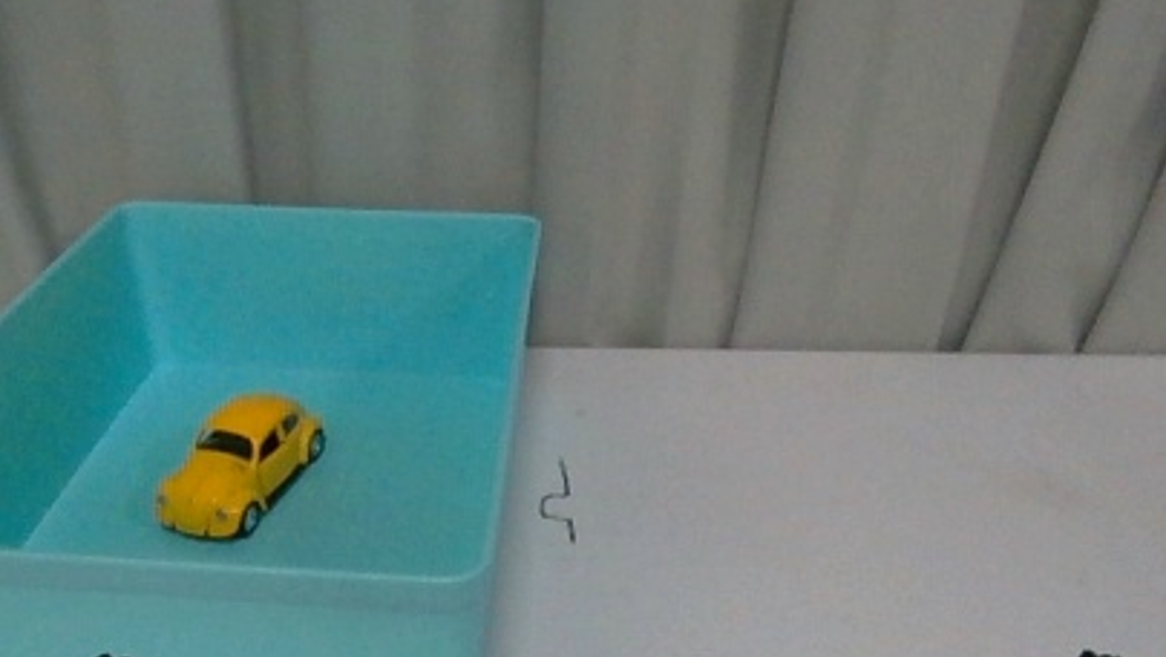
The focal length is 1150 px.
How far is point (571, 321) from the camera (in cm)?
65.6
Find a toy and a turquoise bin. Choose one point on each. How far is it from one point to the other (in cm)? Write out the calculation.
Toy: at (263, 436), depth ≈ 52.4 cm
Turquoise bin: at (90, 404), depth ≈ 57.8 cm
Difference in the image plane ≈ 9.9 cm
Depth difference = 57.8 − 52.4 = 5.4 cm
Straight-line distance = √(difference in the image plane² + depth difference²) = √(9.9² + 5.4²) = 11.3 cm
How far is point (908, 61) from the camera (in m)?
0.578
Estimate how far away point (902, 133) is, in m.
0.596
